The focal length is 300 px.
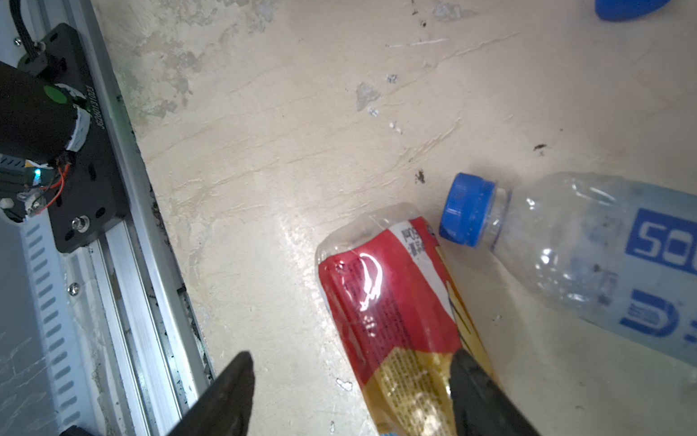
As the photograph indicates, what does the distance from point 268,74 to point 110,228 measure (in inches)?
6.85

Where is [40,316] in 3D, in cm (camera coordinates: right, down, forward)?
(-25.8, 7.6, 26.0)

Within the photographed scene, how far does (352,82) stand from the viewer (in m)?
0.199

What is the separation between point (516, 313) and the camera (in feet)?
0.528

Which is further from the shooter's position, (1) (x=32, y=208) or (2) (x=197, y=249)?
(1) (x=32, y=208)

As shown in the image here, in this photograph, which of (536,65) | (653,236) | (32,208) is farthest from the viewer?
(32,208)

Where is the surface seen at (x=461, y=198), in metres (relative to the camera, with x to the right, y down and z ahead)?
(0.051, -0.008, 0.137)

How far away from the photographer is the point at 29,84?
0.227 m

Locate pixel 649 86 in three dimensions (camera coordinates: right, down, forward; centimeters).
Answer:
(15.4, -6.3, 15.2)

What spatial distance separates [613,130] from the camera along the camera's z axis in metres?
0.155

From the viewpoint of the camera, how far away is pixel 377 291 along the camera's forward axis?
0.403ft

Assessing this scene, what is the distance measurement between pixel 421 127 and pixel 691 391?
0.172m

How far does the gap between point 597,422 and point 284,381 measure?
16.5 centimetres

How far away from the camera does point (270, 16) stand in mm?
224

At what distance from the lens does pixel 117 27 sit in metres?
0.274

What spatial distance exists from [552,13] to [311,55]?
14.9 centimetres

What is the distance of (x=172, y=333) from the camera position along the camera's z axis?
22.4 cm

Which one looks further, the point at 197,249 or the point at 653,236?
the point at 197,249

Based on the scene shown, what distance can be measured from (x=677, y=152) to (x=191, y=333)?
0.991 ft

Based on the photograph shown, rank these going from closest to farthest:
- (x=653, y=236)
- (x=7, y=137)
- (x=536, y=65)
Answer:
(x=653, y=236) → (x=536, y=65) → (x=7, y=137)

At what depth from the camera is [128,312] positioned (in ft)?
0.779

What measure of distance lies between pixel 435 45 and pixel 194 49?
192mm
